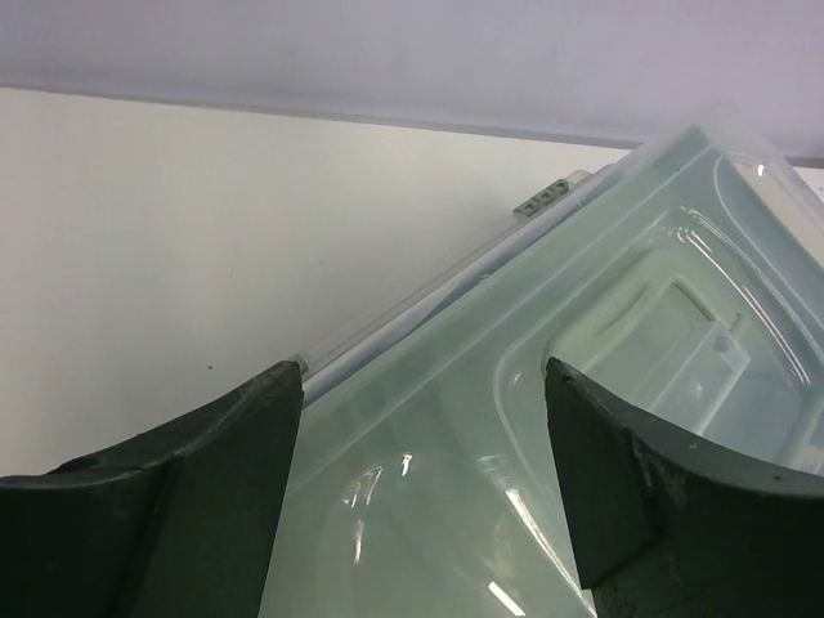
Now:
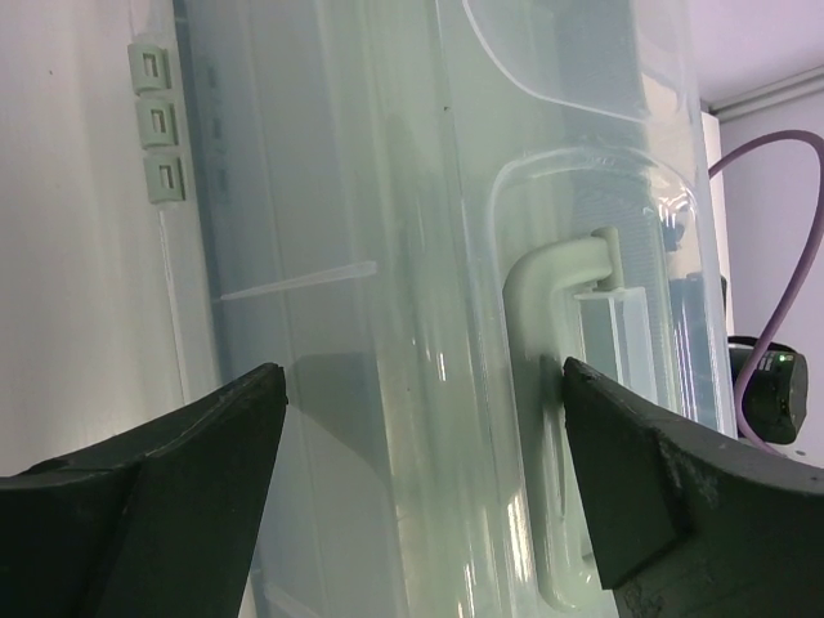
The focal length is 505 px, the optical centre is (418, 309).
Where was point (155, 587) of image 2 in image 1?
on the gripper
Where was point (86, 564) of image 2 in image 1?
on the gripper
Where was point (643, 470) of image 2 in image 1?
on the gripper
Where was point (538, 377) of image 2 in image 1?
moved
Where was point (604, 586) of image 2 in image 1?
on the gripper
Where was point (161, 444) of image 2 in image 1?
on the gripper
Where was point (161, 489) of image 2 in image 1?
on the gripper
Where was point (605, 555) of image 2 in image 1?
on the gripper
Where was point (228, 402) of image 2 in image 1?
on the gripper
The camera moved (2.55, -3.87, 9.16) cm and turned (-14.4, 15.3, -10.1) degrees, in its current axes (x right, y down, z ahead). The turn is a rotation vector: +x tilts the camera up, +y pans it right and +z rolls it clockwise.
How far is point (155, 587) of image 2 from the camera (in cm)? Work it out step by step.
Same point in image 1: it moves with the camera, so can't triangulate
Depth ≈ 8.0 cm
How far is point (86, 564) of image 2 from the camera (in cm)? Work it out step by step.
Same point in image 1: it moves with the camera, so can't triangulate
Depth ≈ 6.5 cm
